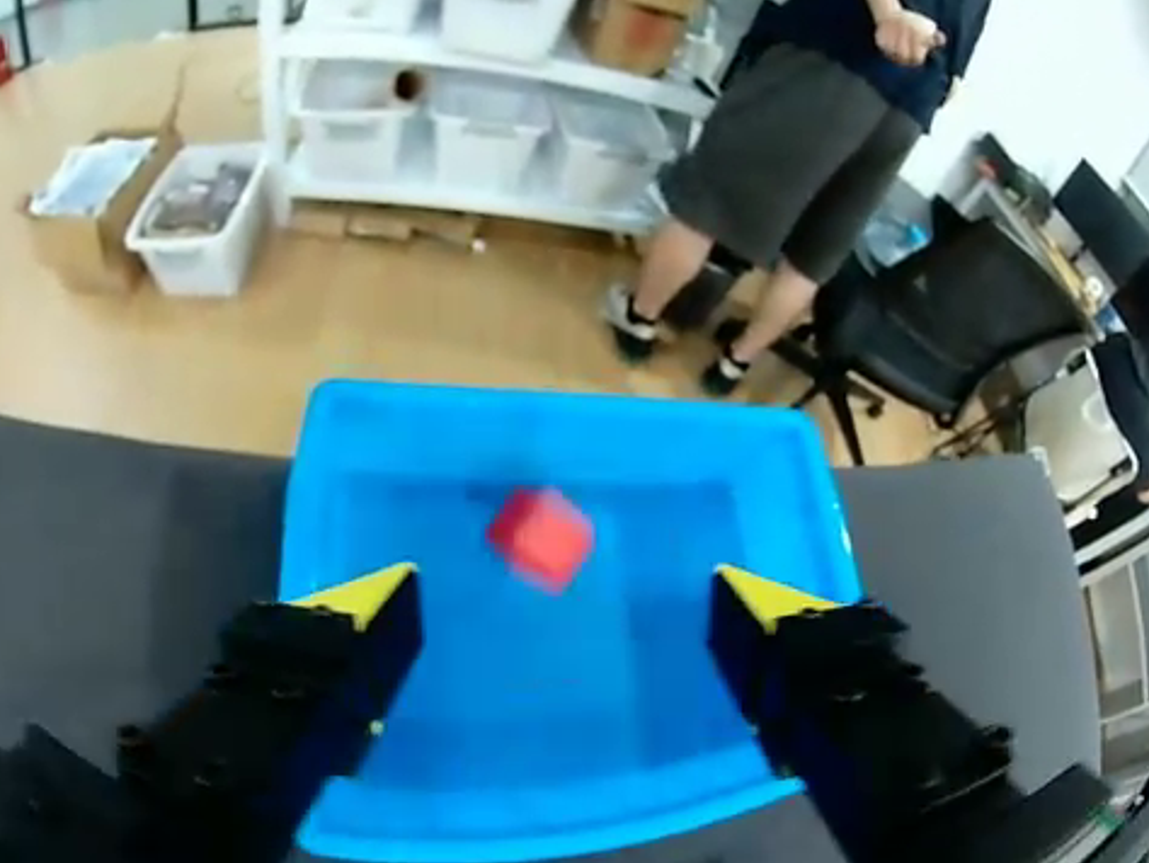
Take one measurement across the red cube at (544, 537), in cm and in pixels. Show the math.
Physical size ≈ 4.2 cm
Edge pixels: (501, 509), (582, 562)
Apparent size = √((582 - 501)² + (562 - 509)²) = 97 px
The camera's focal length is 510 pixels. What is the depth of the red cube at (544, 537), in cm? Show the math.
Distance from the camera = focal length · physical size / apparent size = 510 · 4.2 / 97 = 22.1 cm
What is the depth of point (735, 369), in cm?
122.0
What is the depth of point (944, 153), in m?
1.557
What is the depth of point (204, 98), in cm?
144.4
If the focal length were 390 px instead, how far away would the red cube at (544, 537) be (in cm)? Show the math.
Distance from the camera = focal length · physical size / apparent size = 390 · 4.2 / 97 = 16.9 cm
